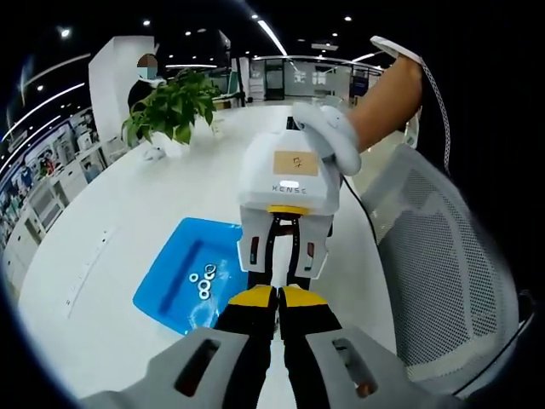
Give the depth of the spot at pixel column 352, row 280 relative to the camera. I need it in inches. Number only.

9

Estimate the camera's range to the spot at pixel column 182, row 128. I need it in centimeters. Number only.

51

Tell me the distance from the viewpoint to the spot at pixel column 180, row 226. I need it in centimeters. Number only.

25

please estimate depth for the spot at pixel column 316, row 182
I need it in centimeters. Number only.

10

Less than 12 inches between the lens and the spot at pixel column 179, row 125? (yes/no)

no

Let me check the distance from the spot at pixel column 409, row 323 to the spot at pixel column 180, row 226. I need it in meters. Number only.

0.38

